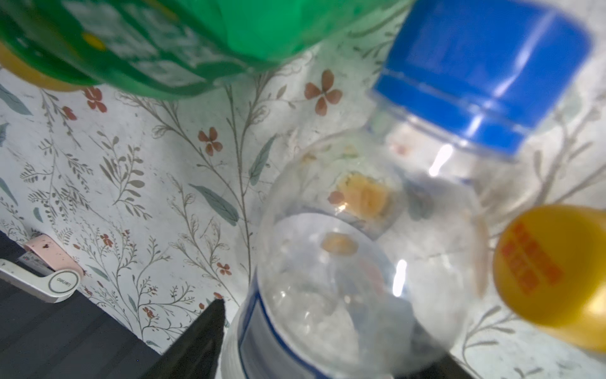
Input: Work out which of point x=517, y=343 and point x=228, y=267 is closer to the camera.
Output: point x=517, y=343
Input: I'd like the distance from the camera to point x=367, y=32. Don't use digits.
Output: seven centimetres
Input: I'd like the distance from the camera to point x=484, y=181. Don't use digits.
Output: eight centimetres
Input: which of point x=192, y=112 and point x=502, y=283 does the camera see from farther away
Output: point x=192, y=112
